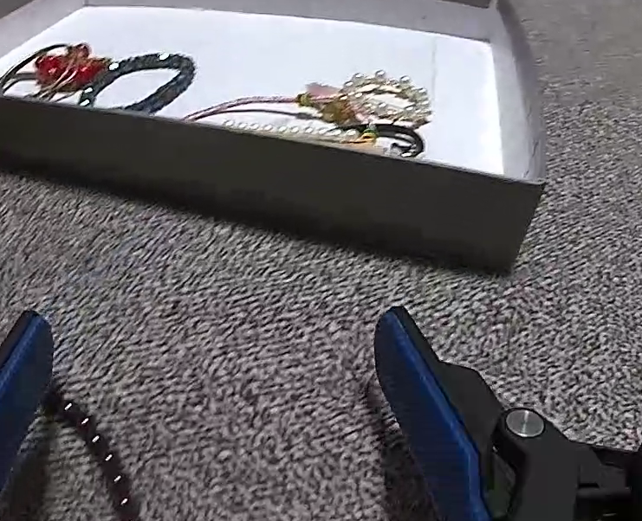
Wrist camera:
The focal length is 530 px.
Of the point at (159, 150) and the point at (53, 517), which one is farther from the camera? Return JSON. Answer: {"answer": "point at (159, 150)"}
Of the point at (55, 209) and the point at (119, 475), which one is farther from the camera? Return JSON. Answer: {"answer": "point at (55, 209)"}
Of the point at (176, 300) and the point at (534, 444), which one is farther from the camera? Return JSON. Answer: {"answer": "point at (176, 300)"}
